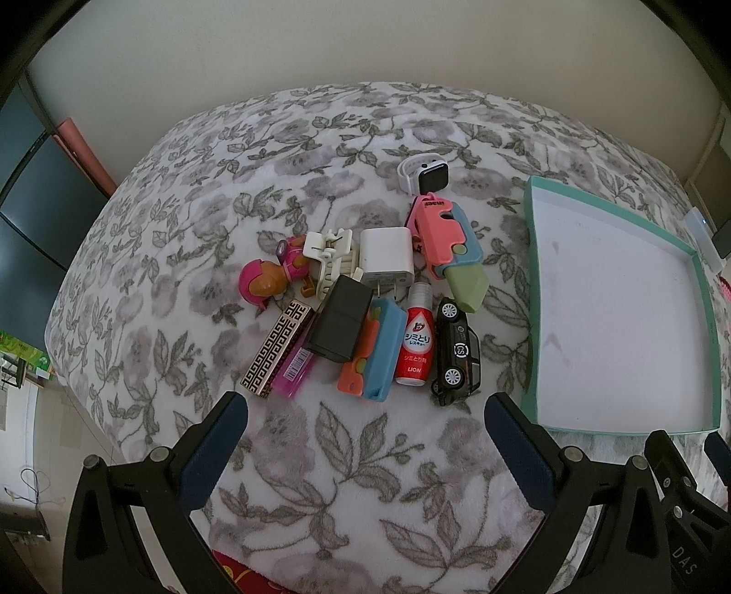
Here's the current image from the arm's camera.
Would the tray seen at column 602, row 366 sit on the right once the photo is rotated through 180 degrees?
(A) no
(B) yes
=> (A) no
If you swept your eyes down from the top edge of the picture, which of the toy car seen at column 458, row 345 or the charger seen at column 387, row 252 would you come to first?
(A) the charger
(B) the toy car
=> (A) the charger
